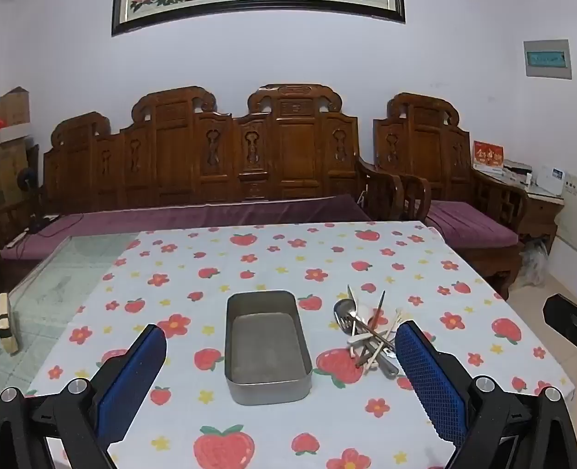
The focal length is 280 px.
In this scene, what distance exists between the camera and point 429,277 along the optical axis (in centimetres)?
64.5

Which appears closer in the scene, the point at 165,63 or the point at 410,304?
the point at 410,304

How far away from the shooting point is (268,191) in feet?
5.049

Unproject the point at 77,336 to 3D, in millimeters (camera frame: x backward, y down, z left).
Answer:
(-436, 206, 436)

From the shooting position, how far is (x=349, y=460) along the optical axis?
26.5cm

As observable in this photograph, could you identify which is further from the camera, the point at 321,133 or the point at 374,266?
the point at 321,133

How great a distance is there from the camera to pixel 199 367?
16.16 inches

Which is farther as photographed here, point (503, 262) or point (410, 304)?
point (503, 262)

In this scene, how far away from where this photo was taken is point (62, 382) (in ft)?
1.068

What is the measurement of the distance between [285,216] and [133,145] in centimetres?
102.1

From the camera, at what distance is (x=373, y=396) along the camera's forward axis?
0.359 meters

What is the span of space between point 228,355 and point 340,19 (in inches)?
68.65

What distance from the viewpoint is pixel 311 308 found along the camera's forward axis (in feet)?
1.820

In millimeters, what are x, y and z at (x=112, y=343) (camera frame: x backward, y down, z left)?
(-437, 206, 336)

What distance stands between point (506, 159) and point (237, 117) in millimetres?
1866

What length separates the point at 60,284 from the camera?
59.6 centimetres

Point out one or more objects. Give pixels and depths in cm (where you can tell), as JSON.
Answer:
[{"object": "small block", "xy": [7, 324]}, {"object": "strawberry tablecloth", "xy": [272, 439], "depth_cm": 30.0}, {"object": "carved wooden bench", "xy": [207, 172], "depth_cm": 150.5}, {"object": "empty grey metal tray", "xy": [266, 347], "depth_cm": 45.5}, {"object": "glass-topped table", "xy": [51, 301]}]

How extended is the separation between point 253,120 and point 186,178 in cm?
49.0
